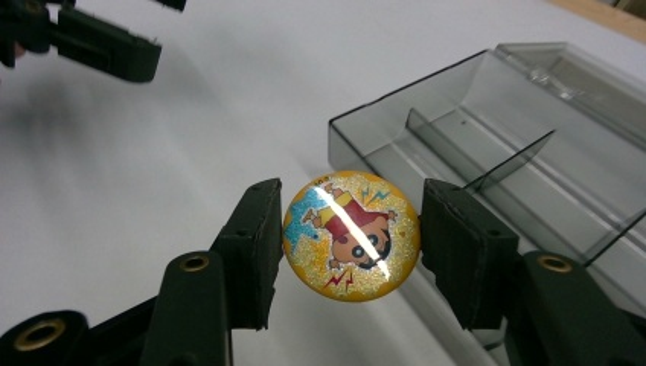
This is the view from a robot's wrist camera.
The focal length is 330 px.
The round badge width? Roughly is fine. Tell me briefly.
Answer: About 38 mm.
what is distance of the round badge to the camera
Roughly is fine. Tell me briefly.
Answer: It's roughly 89 mm from the lens.
